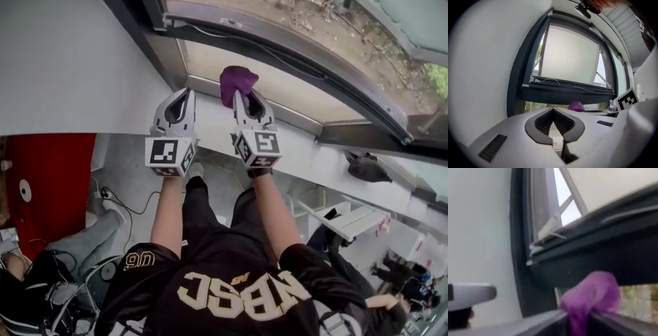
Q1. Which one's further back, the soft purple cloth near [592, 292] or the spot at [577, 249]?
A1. the spot at [577, 249]

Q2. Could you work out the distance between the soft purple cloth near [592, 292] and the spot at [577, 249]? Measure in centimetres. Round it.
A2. ~9 cm

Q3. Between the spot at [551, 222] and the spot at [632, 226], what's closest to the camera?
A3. the spot at [632, 226]

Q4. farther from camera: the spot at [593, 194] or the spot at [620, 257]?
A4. the spot at [593, 194]

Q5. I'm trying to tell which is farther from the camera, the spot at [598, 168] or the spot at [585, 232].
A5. the spot at [598, 168]

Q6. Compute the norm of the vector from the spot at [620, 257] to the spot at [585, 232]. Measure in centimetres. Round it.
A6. ~7 cm

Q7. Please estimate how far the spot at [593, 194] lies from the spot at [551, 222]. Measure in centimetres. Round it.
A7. ~26 cm

